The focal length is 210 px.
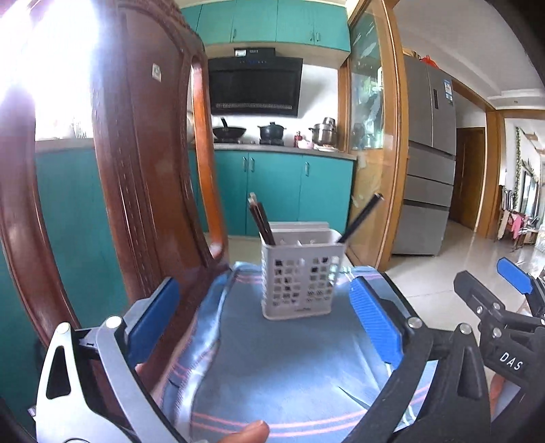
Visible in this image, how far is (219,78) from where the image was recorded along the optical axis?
5.342ft

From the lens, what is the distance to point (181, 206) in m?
0.29

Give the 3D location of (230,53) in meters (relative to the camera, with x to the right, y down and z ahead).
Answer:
(-0.338, -1.694, 1.586)

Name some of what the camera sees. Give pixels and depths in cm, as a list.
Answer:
- blue striped cloth (290, 358): 27.7 cm
- white perforated utensil holder (300, 278): 34.5 cm

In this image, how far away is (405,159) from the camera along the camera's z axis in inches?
43.08

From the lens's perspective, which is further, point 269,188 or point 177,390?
point 269,188

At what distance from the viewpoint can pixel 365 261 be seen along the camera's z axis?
1321mm

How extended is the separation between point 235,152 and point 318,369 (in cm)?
158.3

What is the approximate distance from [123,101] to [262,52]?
1.98m

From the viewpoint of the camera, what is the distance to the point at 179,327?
9.54 inches

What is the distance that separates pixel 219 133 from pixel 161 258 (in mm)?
1732

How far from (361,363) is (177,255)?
1.079 feet

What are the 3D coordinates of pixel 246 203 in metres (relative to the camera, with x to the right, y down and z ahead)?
(-0.151, -0.148, 1.721)

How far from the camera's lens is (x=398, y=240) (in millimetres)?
1579

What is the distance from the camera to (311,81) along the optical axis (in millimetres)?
1862

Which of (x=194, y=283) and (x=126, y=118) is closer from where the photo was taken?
(x=126, y=118)

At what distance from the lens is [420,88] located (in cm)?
118.1

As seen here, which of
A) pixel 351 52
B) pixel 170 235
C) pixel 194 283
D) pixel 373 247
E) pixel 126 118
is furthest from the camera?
pixel 351 52
